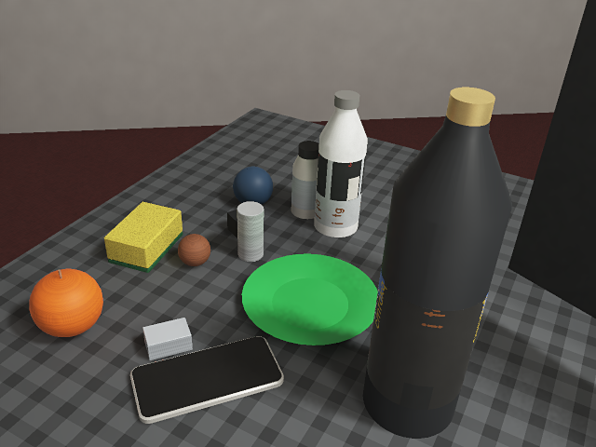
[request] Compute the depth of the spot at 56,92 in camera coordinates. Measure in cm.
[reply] around 298 centimeters
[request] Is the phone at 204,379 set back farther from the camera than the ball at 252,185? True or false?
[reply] false
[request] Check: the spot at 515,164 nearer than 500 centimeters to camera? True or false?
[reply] true
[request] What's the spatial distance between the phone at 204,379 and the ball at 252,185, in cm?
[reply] around 31 centimeters
